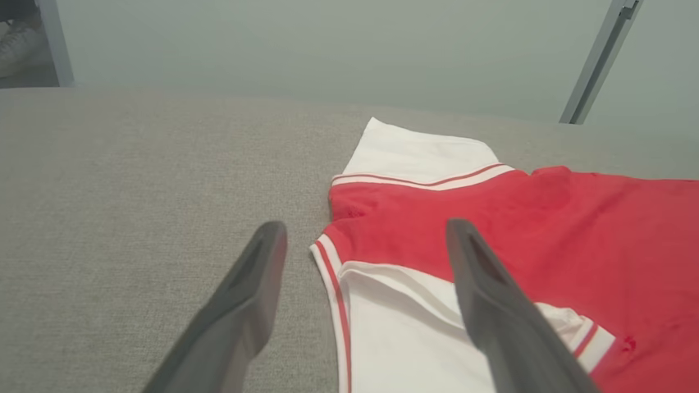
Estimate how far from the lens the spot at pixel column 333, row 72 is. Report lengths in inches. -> 30.2
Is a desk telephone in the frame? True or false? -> False
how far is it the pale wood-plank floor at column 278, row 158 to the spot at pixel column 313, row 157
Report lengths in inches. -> Not found
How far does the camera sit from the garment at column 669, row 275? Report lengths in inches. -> 10.5
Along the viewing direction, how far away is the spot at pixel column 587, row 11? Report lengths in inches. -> 28.7
